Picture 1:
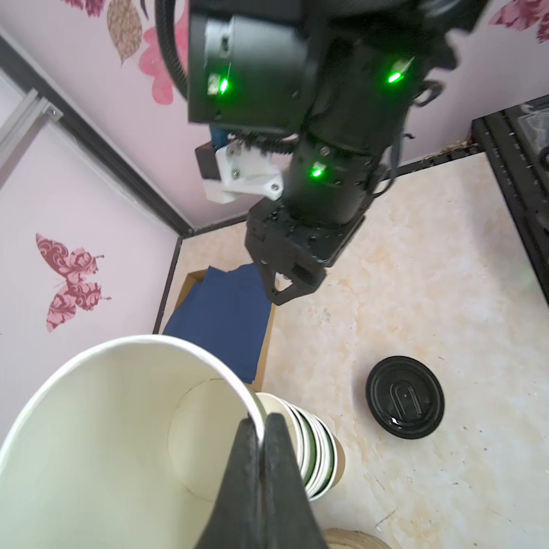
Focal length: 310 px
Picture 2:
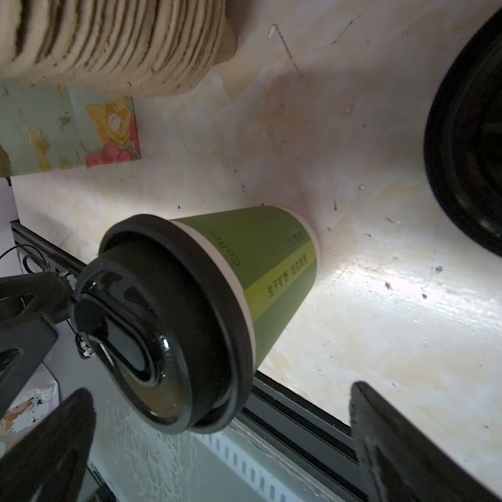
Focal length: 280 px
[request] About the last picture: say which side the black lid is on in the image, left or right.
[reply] left
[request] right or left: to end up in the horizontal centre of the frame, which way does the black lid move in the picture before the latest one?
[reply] left
